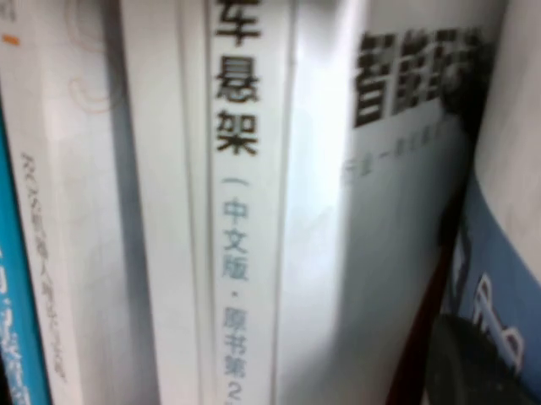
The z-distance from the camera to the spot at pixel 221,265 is 0.104 metres.
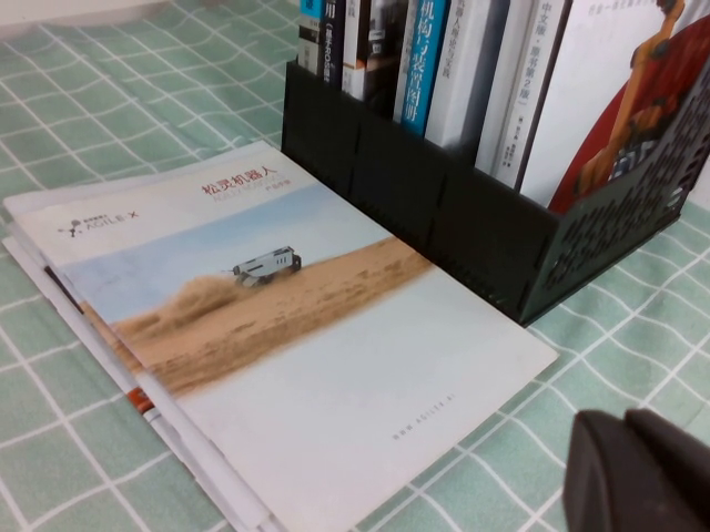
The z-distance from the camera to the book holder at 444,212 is 0.479 metres.
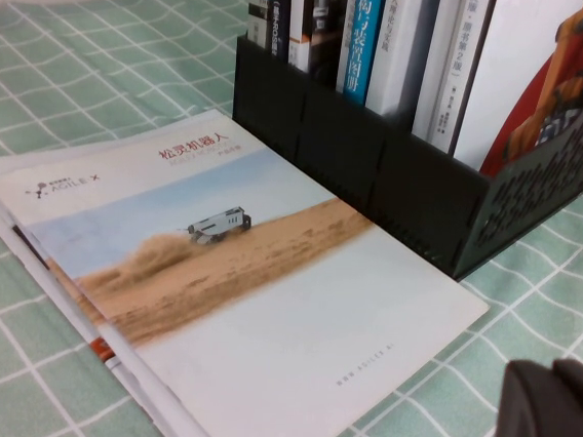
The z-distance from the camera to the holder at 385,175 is 0.479 metres.
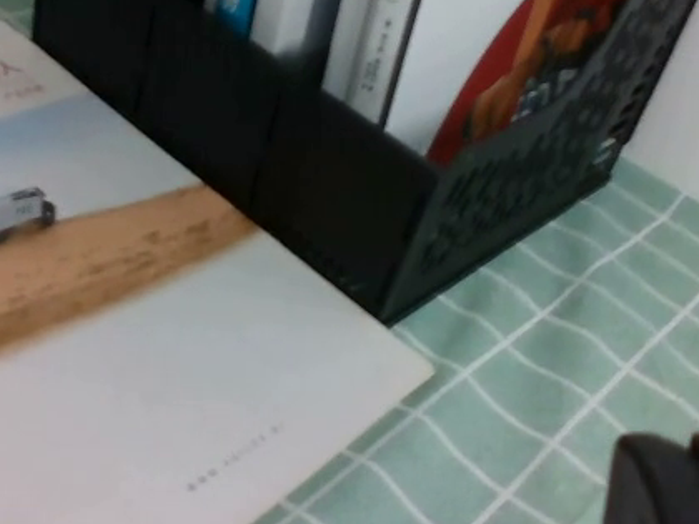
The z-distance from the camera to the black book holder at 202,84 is 0.490 metres.
